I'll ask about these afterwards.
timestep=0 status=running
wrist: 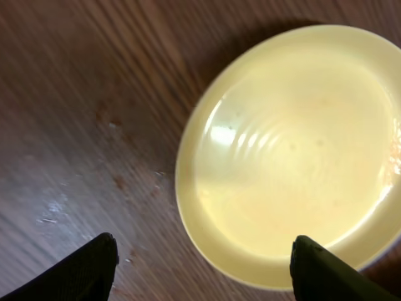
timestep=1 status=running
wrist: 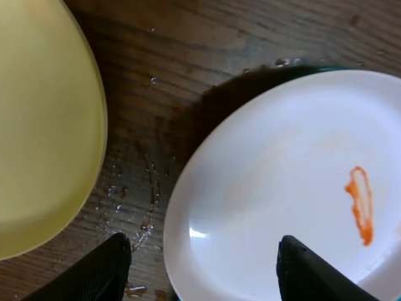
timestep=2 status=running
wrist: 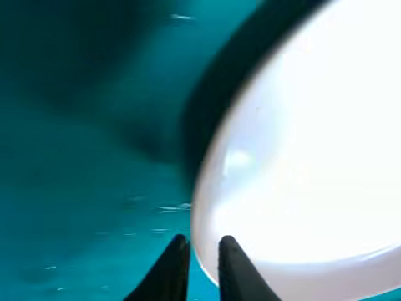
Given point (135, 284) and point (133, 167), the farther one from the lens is point (135, 284).
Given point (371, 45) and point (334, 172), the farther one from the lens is point (334, 172).
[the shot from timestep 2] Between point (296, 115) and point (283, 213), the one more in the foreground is point (296, 115).
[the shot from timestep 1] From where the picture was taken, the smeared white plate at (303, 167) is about 0.17 m away.
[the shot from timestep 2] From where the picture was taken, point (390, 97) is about 0.11 m away.
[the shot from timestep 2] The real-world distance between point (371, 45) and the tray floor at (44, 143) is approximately 0.12 m.
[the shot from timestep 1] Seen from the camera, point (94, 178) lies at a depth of 0.16 m.
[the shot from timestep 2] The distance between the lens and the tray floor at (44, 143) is 0.10 m.
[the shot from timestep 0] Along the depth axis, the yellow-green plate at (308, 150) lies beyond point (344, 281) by 0.14 m.
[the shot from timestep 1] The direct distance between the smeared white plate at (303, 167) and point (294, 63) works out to 0.06 m.
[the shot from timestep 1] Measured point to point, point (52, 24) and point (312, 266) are 0.17 m apart.
